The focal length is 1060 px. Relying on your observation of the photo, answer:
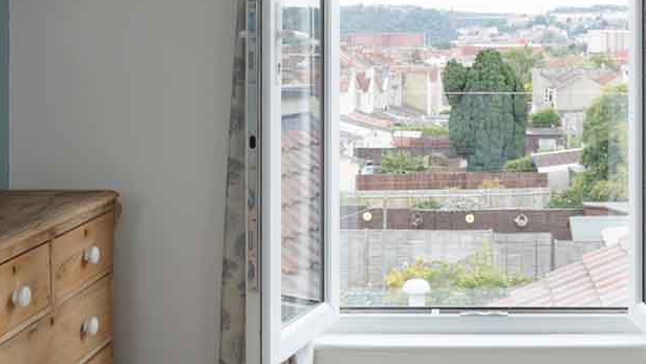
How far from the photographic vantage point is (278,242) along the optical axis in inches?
146

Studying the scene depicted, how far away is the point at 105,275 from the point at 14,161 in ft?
2.29

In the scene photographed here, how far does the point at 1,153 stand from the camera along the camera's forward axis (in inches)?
162

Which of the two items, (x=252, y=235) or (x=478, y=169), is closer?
(x=252, y=235)

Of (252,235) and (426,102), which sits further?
(426,102)

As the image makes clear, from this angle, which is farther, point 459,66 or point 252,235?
point 459,66

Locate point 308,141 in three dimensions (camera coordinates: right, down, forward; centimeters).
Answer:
(-5, -15, 403)

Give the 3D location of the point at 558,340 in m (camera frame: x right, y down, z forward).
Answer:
(0.93, 0.63, 4.15)

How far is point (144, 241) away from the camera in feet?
13.7

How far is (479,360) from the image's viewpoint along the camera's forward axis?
161 inches

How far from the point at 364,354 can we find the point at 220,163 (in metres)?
0.92

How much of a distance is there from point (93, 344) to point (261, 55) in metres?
1.12

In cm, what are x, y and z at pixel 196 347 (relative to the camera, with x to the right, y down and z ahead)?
(-48, 64, 416)

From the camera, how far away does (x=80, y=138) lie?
4161mm

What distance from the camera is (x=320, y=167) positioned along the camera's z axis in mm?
4131

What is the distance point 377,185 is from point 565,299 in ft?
2.99

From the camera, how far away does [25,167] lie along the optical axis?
418cm

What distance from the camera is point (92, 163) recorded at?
4168mm

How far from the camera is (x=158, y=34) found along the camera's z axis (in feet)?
13.5

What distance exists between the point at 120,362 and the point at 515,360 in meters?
1.53

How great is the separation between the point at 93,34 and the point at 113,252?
829 millimetres
